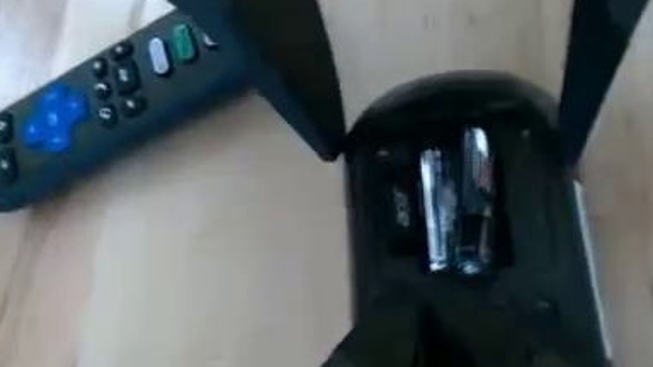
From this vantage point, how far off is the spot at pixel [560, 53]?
Its depth is about 164 mm.
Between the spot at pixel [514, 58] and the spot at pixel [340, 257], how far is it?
roughly 81 mm
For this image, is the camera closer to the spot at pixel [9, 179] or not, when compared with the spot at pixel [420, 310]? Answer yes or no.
no
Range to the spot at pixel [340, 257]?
Roughly 168 mm.
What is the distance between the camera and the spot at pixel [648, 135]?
I'd say 147 mm.
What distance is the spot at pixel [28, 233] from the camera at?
Its depth is about 218 mm.
